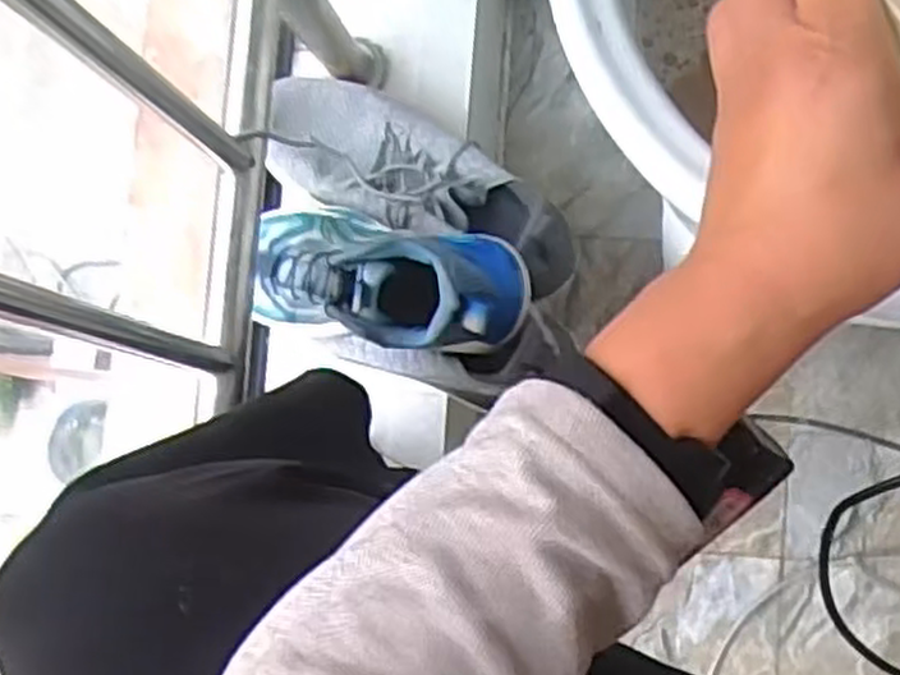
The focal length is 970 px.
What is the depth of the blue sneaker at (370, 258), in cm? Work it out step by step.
Edges: (255, 254), (530, 305)
Actual span across the view ≈ 20.8 cm
Span in the image = √((530 - 255)² + (305 - 254)²) = 280 px
Depth = focal length · actual span / span in the image = 970 · 20.8 / 280 = 72.1 cm
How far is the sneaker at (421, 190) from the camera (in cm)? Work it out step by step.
Edges: (271, 115), (574, 248)
Actual span across the view ≈ 27.6 cm
Span in the image = √((574 - 271)² + (248 - 115)²) = 331 px
Depth = focal length · actual span / span in the image = 970 · 27.6 / 331 = 80.9 cm
